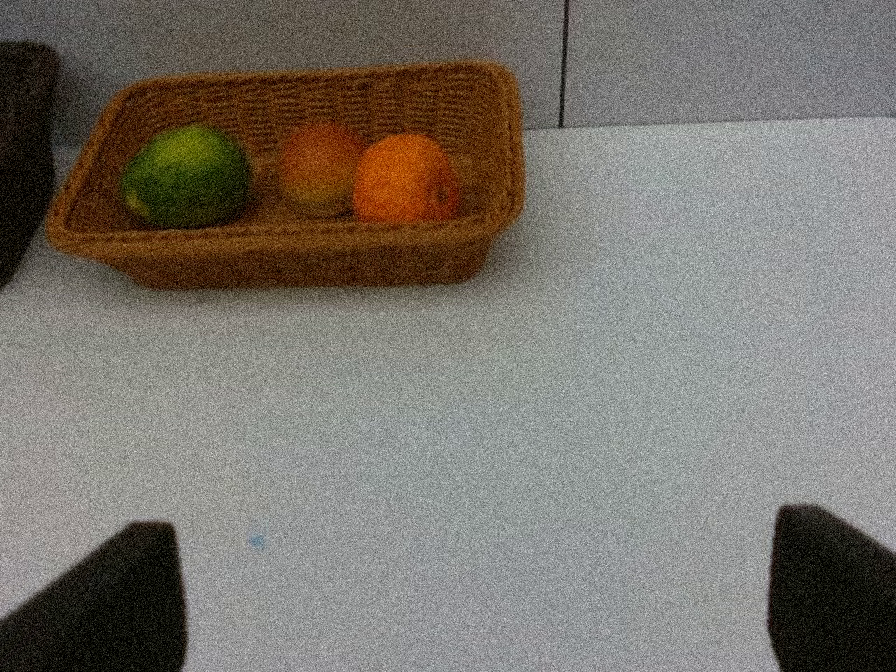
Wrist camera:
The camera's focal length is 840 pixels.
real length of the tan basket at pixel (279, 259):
30.1 centimetres
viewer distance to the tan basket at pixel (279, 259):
54.2 centimetres
